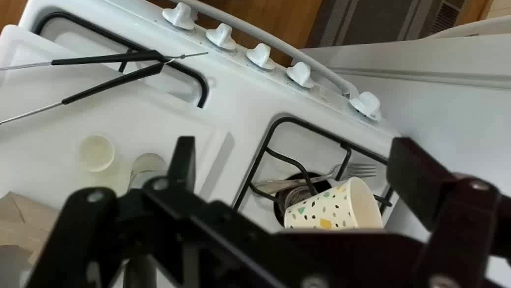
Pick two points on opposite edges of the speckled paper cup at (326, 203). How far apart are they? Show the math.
Physical span ≈ 11.2 cm
Edge pixels: (292, 205), (376, 202)
Span in pixels = sqrt((376 - 292)^2 + (205 - 202)^2) = 84 px
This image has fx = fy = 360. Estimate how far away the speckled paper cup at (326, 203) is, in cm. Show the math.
Distance = focal length * physical span / span in pixels = 360 * 11.2 / 84 = 48.0 cm
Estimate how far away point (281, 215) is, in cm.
54.5
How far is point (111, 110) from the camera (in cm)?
44.6
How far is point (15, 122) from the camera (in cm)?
42.5
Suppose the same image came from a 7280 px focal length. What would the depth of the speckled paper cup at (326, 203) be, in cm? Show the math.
Distance = focal length * physical span / span in pixels = 7280 * 11.2 / 84 = 970.7 cm
